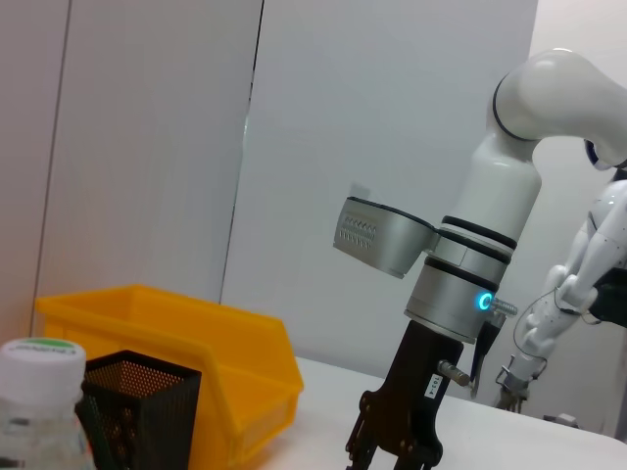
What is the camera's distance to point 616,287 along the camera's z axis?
1.920 m

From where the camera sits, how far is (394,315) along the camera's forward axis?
900 mm

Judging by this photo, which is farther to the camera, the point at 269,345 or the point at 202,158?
the point at 202,158

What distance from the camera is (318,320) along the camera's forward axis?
931mm

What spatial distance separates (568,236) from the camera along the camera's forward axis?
8.080 feet

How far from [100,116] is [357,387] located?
47.1 centimetres

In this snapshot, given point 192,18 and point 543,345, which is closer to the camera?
point 192,18

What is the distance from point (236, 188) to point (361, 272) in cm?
23.9

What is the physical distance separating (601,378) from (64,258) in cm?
233.5

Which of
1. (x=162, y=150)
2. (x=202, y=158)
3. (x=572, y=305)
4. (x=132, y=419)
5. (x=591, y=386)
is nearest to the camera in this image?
(x=132, y=419)

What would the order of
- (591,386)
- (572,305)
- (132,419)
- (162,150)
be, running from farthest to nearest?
(591,386)
(572,305)
(162,150)
(132,419)

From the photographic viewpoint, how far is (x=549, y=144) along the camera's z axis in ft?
8.063

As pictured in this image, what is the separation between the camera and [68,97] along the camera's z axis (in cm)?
56.7

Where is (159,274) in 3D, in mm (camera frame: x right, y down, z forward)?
(-192, 48, 776)

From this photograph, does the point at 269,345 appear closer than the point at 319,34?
Yes

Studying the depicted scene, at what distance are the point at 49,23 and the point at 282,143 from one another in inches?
17.34

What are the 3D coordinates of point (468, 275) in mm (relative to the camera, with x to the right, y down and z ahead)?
(130, 31, 481)

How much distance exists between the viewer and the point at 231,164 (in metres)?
0.920

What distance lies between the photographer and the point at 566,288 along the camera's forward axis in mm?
1909

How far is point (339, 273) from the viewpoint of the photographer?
0.919m

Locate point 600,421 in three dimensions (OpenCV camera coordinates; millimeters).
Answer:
(1160, 731, 2388)

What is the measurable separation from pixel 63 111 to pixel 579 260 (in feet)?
6.424

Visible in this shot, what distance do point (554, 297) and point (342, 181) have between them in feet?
4.313
